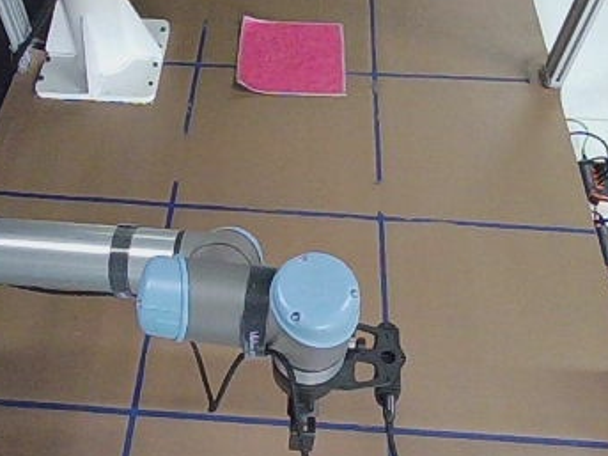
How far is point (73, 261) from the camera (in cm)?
70.2
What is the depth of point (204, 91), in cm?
143.4
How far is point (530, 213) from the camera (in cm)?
124.2
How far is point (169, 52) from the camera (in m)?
1.498
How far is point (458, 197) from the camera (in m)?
1.267
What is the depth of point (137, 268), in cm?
69.6
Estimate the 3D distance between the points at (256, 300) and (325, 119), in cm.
89.0
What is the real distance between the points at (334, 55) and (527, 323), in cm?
73.2
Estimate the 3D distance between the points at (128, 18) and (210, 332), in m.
0.990
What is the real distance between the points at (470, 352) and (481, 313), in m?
0.078
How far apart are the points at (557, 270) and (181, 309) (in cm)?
85.4
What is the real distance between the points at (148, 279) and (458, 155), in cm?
93.1
